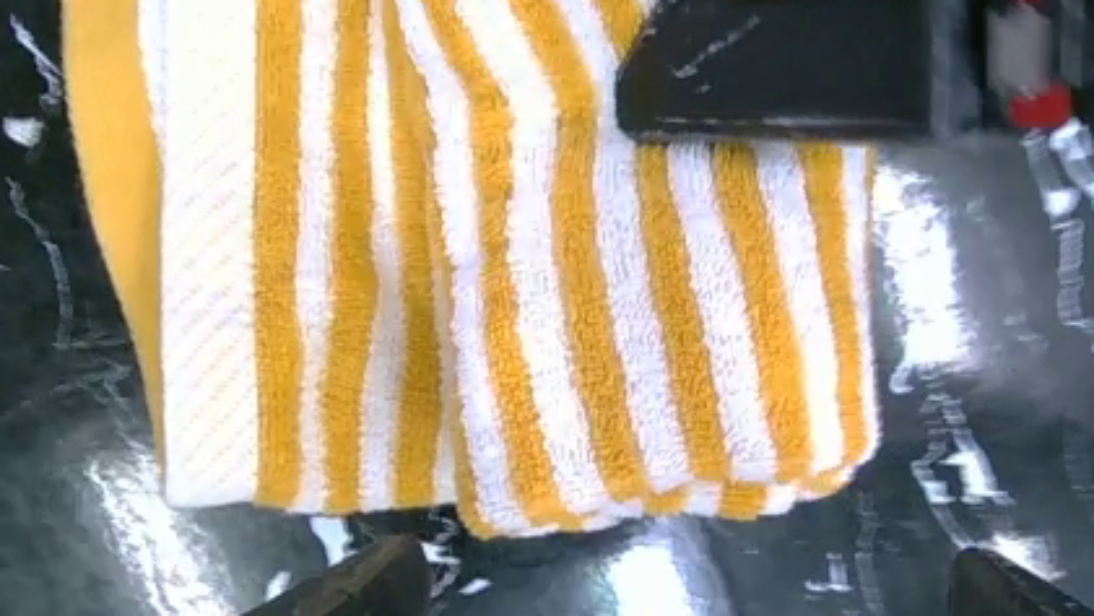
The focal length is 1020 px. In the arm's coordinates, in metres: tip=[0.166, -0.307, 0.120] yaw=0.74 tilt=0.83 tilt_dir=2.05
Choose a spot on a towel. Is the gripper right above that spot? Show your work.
Towel: pixel (411, 284)
Where the gripper would land: (615, 526)
Offset right in the image ≈ -0.039 m
Offset up in the image ≈ 0.049 m
Image right, in the arm's axes = (cos(yaw), sin(yaw)) = (cos(0.74), sin(0.74)) = (0.738, 0.674)
Image up, in the arm's axes = (-sin(yaw), cos(yaw)) = (-0.674, 0.738)
Move = offset right · image right + offset up · image up = -0.039 · (0.738, 0.674) + 0.049 · (-0.674, 0.738) = (-0.062, 0.010) m
Target = tip + move = (0.166, -0.307) + (-0.062, 0.010) = (0.104, -0.297) m
Length of the move = √((-0.062)² + 0.010²) = 0.063 m
Lined up (within 0.02 m)? 0.063 ≥ 0.02, so no
